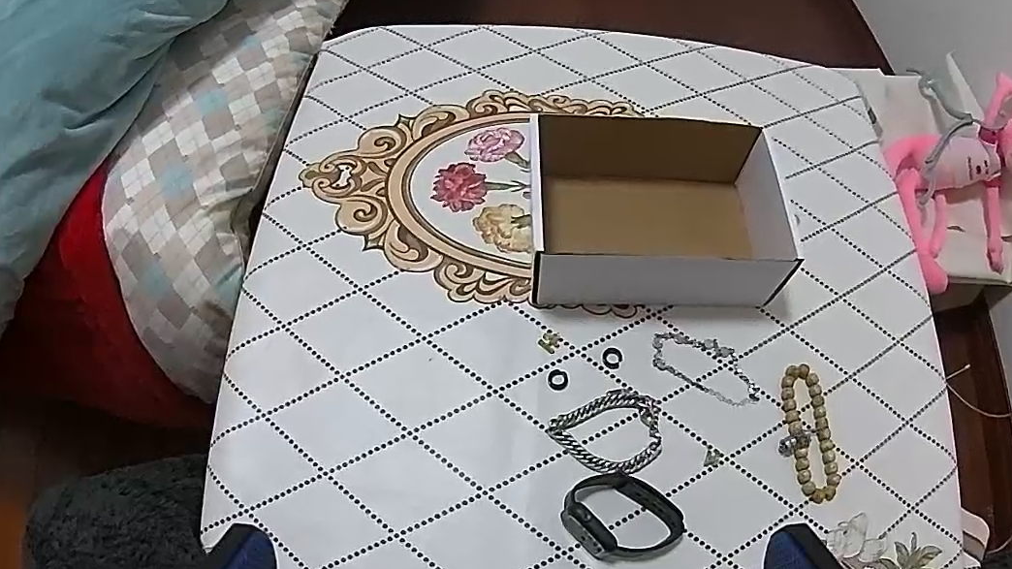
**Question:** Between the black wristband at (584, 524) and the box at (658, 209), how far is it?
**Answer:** 246 mm

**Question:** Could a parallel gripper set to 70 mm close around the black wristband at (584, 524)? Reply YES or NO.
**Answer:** YES

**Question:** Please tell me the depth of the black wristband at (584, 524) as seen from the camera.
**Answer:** 361 mm

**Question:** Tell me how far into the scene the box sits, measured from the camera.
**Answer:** 448 mm

